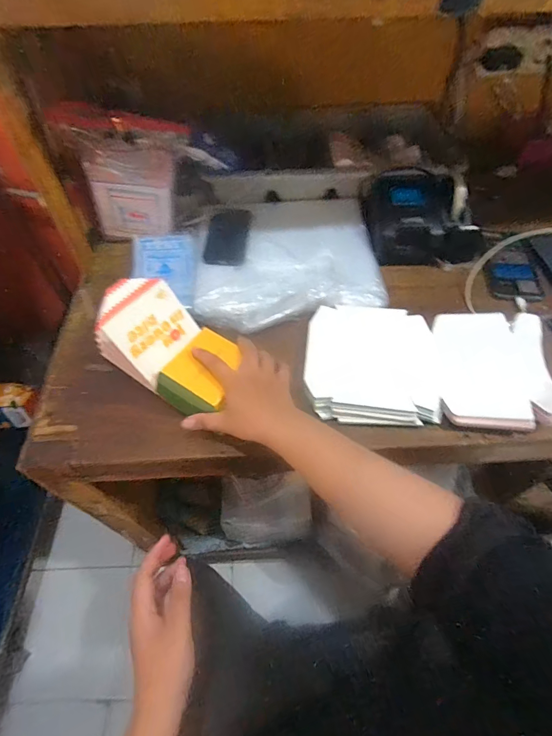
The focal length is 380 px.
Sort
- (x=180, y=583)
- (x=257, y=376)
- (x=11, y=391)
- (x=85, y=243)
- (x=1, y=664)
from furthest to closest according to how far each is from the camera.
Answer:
(x=11, y=391) → (x=1, y=664) → (x=85, y=243) → (x=257, y=376) → (x=180, y=583)

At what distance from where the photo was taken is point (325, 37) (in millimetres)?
654

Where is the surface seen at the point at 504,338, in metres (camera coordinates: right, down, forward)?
(0.322, -0.041, 0.537)

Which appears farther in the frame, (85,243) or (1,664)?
(1,664)

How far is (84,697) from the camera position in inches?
40.32

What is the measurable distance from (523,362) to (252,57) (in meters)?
0.65

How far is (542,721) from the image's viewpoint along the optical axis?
263 millimetres

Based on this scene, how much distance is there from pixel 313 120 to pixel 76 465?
0.69 metres

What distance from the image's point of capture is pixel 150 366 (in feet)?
1.68

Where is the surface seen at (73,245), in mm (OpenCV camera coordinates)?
(-330, -199, 625)

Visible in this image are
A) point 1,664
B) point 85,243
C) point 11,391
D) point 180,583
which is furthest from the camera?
point 11,391

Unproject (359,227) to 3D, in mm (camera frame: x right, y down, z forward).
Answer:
(153, -257, 701)

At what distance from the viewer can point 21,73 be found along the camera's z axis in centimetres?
47.4

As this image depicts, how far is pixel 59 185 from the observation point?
1.906 feet

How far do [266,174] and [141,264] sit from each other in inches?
11.68

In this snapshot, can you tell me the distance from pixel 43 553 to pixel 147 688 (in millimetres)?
934

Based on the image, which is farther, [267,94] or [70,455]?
[267,94]

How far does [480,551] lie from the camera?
1.037ft

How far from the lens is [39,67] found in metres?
0.48

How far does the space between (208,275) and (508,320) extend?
1.521 ft

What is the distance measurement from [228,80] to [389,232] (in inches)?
14.79

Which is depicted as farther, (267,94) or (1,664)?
(1,664)

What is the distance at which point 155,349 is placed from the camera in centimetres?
51.3
